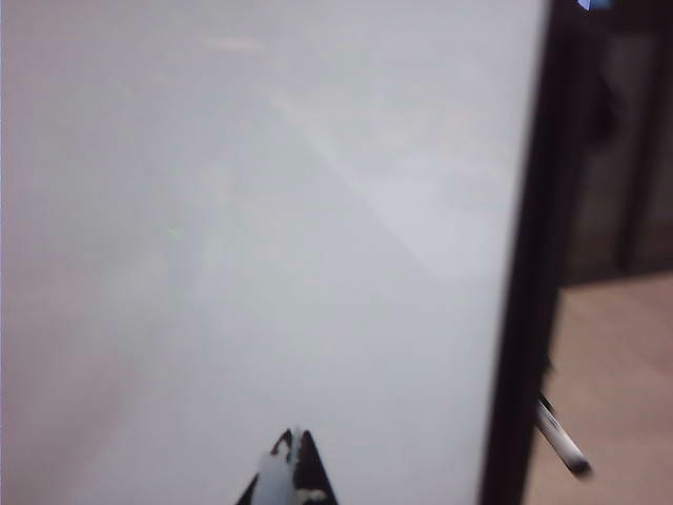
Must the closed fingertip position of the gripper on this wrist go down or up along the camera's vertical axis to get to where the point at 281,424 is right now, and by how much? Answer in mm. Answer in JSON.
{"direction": "down", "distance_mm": 90}

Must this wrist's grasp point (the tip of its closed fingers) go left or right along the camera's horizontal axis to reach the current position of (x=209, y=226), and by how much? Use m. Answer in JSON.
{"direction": "left", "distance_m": 0.071}

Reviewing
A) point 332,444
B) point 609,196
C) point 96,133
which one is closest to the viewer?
point 96,133

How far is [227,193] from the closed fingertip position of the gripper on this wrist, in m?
0.207

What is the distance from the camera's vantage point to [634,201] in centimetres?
203.9

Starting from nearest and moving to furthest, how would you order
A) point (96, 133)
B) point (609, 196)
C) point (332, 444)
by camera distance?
point (96, 133) < point (332, 444) < point (609, 196)

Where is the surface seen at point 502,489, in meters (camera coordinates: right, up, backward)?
(0.137, -0.205, -0.414)

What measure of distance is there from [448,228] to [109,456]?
0.281 m

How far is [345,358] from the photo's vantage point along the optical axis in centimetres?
34.1

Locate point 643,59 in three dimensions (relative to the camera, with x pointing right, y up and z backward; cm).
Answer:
(111.9, 71.3, -178.3)

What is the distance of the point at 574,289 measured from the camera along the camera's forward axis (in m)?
2.184

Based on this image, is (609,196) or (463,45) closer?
(463,45)

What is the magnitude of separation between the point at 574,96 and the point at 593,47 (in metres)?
0.028

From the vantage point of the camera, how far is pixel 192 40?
247 millimetres

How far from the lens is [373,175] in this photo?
293 millimetres

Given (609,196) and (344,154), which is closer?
(344,154)

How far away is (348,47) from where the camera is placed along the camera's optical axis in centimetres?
26.2

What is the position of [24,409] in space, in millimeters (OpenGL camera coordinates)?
(-204, -102, -308)

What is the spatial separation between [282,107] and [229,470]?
0.266 metres

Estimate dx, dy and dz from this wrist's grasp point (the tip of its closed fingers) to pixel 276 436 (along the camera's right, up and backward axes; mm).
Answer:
(-40, -100, -260)

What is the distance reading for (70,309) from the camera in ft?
0.952

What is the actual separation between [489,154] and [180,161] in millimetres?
187

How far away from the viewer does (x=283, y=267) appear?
0.306 metres

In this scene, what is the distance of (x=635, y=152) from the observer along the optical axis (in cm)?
194.2

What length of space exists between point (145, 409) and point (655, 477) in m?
1.503

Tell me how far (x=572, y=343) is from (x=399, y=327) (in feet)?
5.743

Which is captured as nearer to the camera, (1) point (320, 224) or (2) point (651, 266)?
(1) point (320, 224)
